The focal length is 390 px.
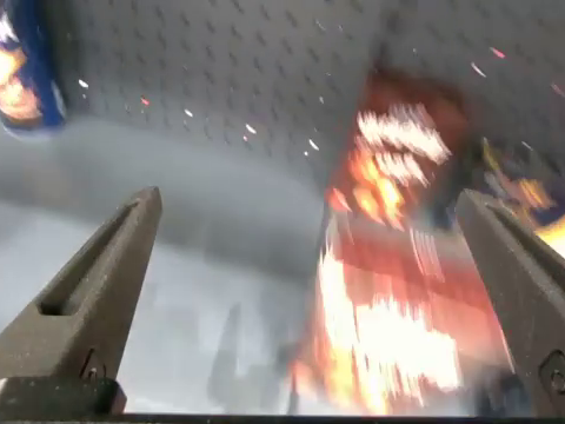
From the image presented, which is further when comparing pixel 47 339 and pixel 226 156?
pixel 226 156

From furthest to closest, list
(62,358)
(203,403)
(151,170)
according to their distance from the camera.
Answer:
(151,170)
(203,403)
(62,358)

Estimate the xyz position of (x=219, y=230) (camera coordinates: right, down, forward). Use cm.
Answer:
(-6.6, 1.9, 40.5)

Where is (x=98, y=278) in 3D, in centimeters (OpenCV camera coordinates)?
(-4.1, 1.5, 8.5)

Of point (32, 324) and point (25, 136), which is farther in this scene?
point (25, 136)

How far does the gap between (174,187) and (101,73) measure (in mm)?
169

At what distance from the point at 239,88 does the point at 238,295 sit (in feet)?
0.770

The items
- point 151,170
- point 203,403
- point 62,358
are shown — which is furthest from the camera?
point 151,170

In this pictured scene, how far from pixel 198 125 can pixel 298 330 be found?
11.06 inches

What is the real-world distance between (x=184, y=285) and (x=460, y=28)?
35.4 centimetres

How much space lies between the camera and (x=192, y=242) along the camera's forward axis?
39.0 centimetres

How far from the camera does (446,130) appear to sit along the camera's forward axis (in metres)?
0.367

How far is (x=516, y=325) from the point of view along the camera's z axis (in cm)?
9.2

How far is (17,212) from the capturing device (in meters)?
0.379

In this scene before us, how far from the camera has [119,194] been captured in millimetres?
415

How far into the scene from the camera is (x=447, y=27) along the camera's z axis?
361 mm

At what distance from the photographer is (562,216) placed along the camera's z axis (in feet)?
1.199

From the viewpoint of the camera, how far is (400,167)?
386 millimetres

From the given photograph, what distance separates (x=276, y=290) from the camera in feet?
1.211

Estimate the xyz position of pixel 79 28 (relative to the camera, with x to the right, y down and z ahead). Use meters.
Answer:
(-0.226, -0.204, 0.424)

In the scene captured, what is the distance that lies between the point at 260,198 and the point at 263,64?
0.148 meters

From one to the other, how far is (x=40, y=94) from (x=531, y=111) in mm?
532
